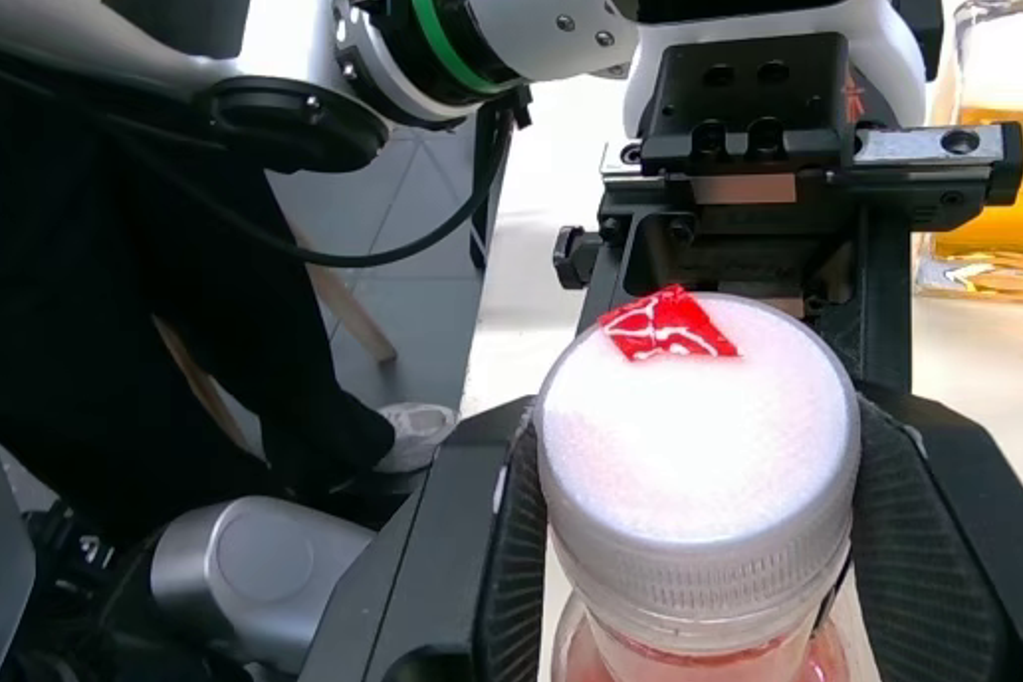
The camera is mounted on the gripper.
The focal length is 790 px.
Query: What's the white cap's width?
a) 5.0 cm b) 3.4 cm
Result: b
Query: Distance of the white cap from the lens?
a) 8.1 cm b) 5.0 cm c) 3.1 cm d) 13.1 cm
Result: a
